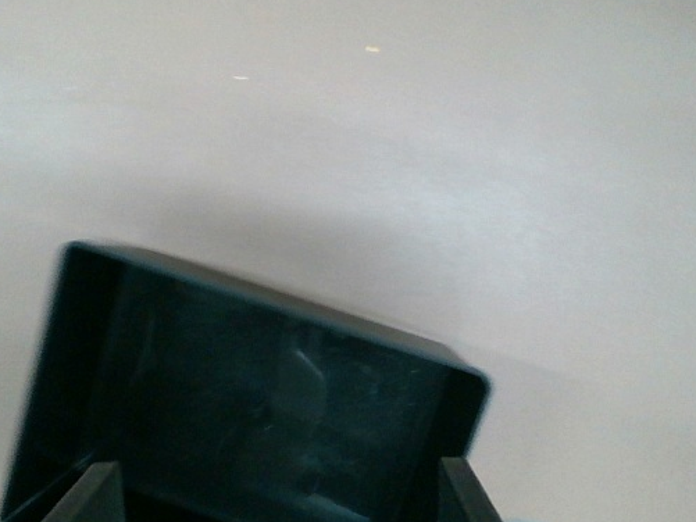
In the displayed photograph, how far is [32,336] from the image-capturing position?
487 mm

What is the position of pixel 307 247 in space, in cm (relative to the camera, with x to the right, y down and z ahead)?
(-3.6, -1.1, 46.9)

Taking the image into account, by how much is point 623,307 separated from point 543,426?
0.400ft

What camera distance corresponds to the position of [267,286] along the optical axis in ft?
1.56

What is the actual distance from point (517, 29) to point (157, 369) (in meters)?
0.42

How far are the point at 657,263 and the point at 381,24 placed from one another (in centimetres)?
30.3

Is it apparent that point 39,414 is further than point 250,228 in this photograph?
No

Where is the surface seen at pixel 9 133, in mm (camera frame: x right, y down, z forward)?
(-309, -116, 472)

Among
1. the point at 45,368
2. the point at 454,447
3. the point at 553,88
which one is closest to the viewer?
the point at 45,368

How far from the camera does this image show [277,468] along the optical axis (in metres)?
0.47

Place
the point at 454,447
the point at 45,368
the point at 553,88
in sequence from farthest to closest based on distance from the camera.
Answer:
1. the point at 553,88
2. the point at 454,447
3. the point at 45,368

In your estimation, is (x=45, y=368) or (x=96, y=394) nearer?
(x=45, y=368)

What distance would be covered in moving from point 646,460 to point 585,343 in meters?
0.12

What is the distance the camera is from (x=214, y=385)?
0.46 metres

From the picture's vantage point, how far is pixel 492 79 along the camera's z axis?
0.45 metres

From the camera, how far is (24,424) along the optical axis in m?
0.37

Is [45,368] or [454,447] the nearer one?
[45,368]

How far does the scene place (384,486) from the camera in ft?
1.52

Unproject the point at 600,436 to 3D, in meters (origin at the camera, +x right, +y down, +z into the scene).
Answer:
(0.218, 0.152, 0.471)

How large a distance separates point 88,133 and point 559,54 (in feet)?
1.34

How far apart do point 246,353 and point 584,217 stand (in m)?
0.31

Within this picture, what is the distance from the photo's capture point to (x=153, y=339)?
1.501 feet

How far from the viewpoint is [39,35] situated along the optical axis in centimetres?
46.5
